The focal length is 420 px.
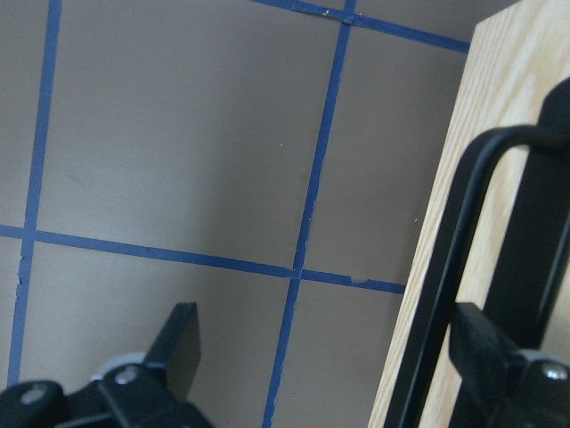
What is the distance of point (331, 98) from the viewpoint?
1.233ft

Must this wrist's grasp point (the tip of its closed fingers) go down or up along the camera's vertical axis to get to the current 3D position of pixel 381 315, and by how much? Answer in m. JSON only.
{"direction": "down", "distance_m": 0.063}

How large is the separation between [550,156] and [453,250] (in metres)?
0.05

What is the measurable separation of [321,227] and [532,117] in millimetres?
211

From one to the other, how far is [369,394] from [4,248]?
1.213ft

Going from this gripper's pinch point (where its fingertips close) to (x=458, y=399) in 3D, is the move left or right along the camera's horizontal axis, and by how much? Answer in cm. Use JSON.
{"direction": "right", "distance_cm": 5.4}

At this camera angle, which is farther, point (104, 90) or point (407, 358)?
point (104, 90)

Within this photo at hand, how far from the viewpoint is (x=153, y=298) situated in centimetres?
38.5

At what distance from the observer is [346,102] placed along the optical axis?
0.38 metres

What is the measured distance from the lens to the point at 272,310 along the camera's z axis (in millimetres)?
400

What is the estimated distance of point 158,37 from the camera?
1.156ft

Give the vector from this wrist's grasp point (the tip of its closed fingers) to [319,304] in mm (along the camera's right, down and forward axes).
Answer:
(15, 50, 245)

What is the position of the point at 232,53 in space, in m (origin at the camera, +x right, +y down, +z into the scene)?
(-0.052, -0.137, 0.361)

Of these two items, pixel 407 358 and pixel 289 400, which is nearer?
pixel 407 358

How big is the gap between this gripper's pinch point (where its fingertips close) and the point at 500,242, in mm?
114

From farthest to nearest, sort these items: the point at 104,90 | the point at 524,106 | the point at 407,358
the point at 104,90, the point at 524,106, the point at 407,358

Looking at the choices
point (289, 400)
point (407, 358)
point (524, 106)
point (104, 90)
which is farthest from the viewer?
point (289, 400)

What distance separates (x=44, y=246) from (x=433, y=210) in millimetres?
331

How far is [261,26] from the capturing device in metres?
0.36

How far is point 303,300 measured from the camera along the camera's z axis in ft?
1.32

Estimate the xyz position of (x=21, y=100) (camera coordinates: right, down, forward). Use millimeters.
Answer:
(-227, -94, 348)

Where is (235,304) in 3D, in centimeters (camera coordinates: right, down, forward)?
(-5.4, 8.7, 39.5)

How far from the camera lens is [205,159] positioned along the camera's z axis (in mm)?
372

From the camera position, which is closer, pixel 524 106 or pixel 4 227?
pixel 524 106

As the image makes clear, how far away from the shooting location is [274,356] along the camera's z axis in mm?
407

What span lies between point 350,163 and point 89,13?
25.6 cm

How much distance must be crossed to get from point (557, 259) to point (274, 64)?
29.1 cm
